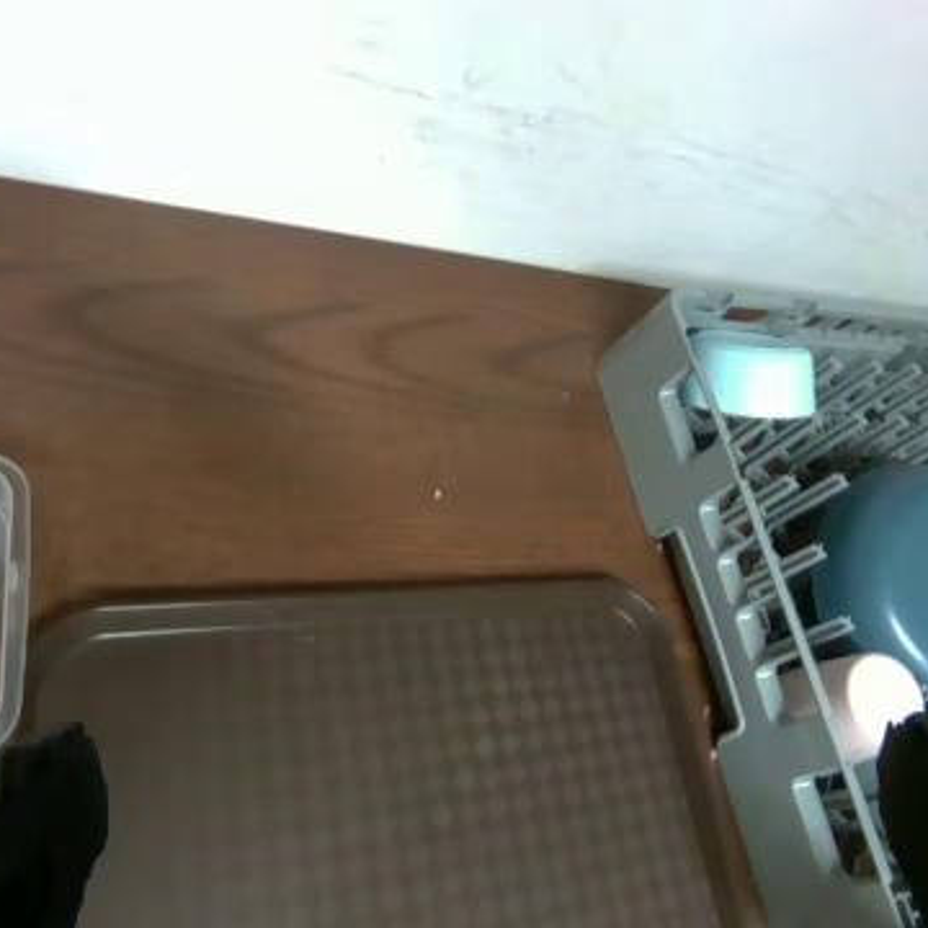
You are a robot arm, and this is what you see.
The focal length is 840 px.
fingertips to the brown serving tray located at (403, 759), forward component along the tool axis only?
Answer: About 29.2 cm along the axis.
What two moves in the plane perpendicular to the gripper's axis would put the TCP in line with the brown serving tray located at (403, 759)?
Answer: The gripper should go 4.8 cm left and 29.6 cm down.
